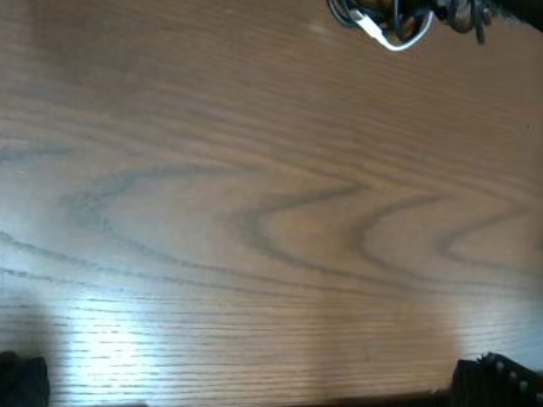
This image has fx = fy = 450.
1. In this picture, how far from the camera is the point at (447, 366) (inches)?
18 in
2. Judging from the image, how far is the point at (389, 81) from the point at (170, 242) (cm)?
20 cm
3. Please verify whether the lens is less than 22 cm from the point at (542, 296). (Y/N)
N
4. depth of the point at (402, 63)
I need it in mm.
349 mm
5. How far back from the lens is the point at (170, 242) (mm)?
308 mm
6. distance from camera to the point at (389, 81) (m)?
0.35 m
